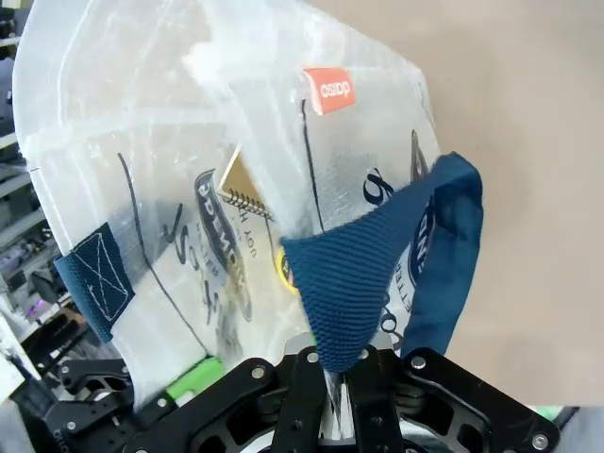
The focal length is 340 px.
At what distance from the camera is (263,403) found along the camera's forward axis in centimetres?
9.4

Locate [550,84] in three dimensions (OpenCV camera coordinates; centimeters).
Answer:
(23.7, -14.5, 25.2)

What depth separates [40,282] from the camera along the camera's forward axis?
2037 millimetres

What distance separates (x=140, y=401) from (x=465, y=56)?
1.257 ft

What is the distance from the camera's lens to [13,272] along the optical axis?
1.837 metres

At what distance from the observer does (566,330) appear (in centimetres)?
33.8

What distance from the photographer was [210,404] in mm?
88

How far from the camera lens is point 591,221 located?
0.934ft

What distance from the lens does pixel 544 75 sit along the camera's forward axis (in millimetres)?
251

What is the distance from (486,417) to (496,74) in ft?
1.021

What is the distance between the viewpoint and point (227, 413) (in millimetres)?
86

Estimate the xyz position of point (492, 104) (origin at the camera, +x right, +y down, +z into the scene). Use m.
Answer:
(0.179, -0.124, 0.282)

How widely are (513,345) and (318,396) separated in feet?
1.312

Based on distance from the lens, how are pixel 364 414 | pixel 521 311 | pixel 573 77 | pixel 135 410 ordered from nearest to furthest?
pixel 364 414 → pixel 135 410 → pixel 573 77 → pixel 521 311

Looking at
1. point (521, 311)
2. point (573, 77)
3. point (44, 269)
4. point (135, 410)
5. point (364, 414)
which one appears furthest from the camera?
point (44, 269)

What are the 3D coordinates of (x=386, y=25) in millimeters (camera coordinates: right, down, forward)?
(77, -201, 285)

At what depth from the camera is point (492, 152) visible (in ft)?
0.984

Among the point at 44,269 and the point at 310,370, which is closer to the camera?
the point at 310,370

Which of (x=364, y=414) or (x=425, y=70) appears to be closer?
(x=364, y=414)

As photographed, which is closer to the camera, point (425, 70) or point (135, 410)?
point (135, 410)

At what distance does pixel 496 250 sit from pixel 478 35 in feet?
0.738

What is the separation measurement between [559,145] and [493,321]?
21.9 centimetres

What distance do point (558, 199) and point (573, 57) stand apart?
15.1cm
